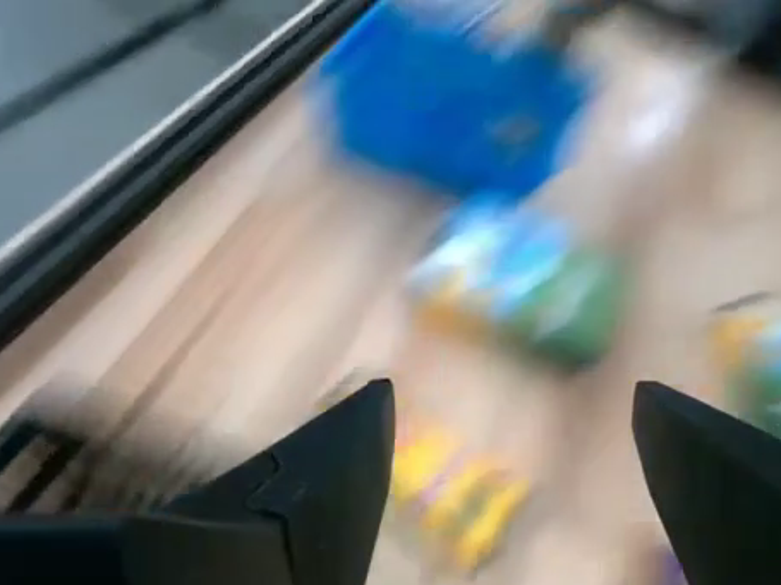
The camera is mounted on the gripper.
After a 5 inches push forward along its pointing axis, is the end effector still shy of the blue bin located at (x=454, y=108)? Yes
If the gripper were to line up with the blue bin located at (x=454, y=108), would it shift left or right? Left
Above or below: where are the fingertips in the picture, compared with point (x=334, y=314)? Below
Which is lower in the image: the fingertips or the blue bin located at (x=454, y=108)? The fingertips
